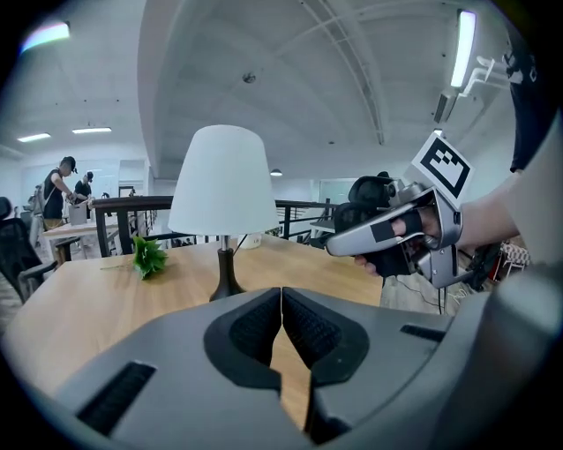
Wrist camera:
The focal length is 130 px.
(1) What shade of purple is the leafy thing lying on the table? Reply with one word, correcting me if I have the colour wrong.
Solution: Green
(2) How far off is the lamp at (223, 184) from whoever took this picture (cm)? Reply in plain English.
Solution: It's about 17.5 centimeters away.
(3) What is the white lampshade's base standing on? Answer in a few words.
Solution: On a wooden table
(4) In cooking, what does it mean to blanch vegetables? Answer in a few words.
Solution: Boil briefly, then cool quickly
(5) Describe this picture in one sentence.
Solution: A table lamp with a white shade stands on a wooden table beside some green leaves, with gripper jaws in the foreground, a hand holding another gripper device on the right, and people in the background of a large white room.
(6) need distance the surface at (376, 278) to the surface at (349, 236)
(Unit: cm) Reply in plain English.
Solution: Roughly 43.3 centimeters in a straight line.
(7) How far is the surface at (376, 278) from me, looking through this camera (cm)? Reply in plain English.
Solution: The camera is 42.4 centimeters from the surface at (376, 278).
